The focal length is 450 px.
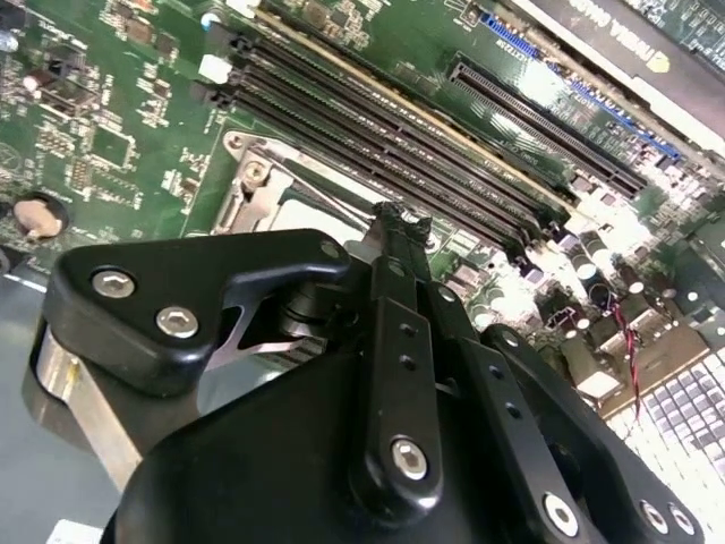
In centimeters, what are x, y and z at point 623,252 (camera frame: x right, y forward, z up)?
(11.9, 20.2, 0.8)

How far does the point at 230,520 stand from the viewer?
5.2cm

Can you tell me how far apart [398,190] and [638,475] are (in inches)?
5.09

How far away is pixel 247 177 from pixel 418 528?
5.96 inches

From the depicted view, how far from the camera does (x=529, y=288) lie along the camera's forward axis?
217 mm

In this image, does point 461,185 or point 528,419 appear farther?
point 461,185

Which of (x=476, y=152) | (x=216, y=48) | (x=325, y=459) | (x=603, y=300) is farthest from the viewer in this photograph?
(x=603, y=300)

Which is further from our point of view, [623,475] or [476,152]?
[476,152]

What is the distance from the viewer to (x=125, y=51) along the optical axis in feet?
0.534

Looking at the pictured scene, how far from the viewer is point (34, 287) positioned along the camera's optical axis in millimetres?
224

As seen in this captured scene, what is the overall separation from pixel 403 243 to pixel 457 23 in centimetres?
7.9

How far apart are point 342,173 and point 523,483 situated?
0.143 meters

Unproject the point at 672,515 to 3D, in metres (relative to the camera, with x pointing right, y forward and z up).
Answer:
(0.055, 0.078, -0.043)

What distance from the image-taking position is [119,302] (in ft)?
0.228

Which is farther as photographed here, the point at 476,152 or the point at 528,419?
the point at 476,152

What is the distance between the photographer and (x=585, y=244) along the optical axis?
0.655ft

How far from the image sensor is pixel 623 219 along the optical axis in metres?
0.192

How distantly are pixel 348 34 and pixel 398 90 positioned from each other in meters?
0.025

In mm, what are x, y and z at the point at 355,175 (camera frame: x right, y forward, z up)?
(-2, 186, 39)

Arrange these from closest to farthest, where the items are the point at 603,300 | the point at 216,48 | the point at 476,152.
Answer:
the point at 216,48, the point at 476,152, the point at 603,300

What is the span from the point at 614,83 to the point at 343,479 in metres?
0.098

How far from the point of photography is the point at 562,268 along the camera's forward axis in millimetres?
209

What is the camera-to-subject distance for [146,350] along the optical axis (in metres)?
0.066
